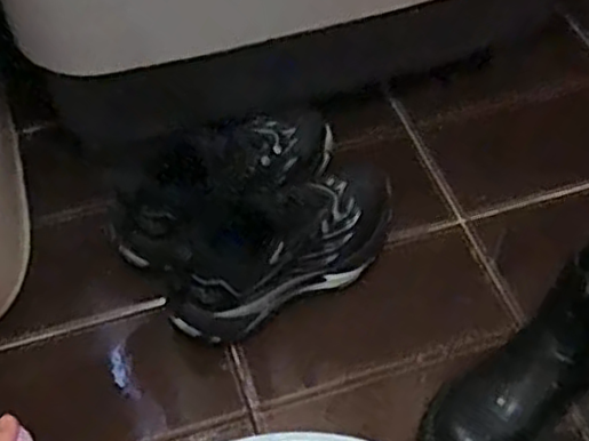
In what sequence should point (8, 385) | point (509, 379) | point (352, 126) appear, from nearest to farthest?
1. point (509, 379)
2. point (8, 385)
3. point (352, 126)

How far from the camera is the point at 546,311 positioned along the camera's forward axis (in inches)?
29.62

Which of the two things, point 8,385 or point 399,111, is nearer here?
point 8,385

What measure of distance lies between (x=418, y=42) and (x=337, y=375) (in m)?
0.439

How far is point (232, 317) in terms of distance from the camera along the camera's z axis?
79.6cm

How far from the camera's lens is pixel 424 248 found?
36.25 inches

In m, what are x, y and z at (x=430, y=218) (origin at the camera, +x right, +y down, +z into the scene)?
(0.159, -0.002, 0.942)

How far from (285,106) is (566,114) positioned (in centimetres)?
36.1

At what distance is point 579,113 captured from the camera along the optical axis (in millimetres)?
1017

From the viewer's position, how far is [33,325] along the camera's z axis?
0.862 m

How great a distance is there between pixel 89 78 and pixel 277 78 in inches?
8.37

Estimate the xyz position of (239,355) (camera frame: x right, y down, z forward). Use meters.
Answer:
(-0.056, 0.139, 0.818)

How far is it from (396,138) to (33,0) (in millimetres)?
453

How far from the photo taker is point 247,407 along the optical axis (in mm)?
803

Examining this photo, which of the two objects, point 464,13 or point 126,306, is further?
point 464,13

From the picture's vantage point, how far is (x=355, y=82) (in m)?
0.987

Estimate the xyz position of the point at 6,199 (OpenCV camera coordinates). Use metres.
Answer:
(-0.290, -0.021, 0.795)

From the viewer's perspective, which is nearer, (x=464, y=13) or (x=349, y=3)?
(x=349, y=3)

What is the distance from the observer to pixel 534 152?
3.329ft

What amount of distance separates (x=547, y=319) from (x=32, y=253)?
0.539m

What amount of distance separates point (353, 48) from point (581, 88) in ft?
0.967

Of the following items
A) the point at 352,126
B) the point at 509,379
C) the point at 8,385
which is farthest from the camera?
the point at 352,126

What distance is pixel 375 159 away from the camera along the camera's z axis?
965mm
